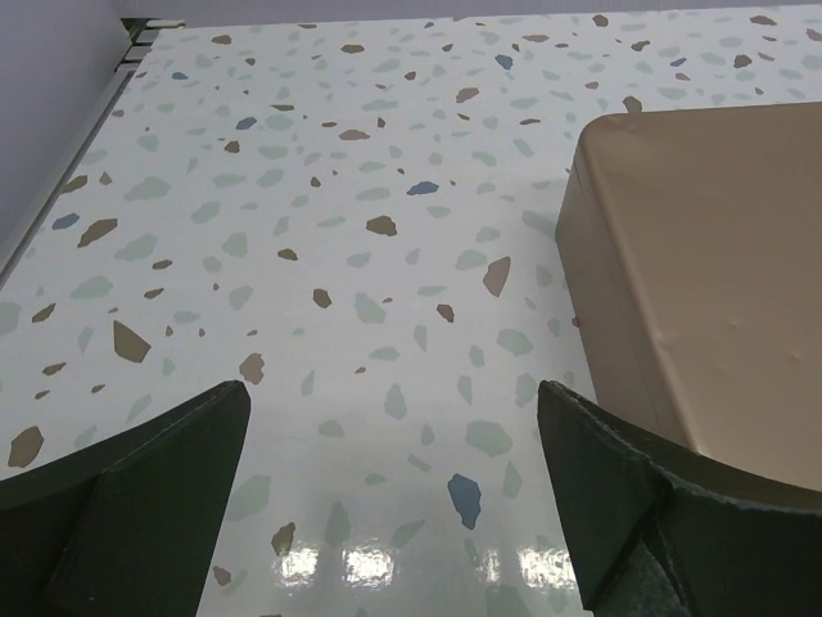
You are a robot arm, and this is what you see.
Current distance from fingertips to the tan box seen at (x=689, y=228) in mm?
134 millimeters from the fingertips.
